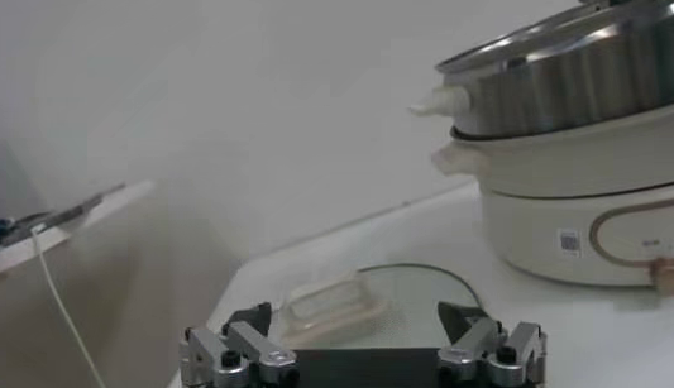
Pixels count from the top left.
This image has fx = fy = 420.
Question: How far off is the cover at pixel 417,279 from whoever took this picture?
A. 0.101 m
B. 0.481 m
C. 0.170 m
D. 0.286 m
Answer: B.

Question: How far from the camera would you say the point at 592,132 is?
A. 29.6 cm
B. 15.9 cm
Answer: A.

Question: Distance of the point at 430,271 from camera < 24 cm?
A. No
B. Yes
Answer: A.

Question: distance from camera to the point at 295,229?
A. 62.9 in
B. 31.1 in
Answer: B.

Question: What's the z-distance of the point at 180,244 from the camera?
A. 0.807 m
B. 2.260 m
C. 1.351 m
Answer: A.

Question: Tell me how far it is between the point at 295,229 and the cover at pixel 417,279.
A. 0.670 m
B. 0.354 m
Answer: B.

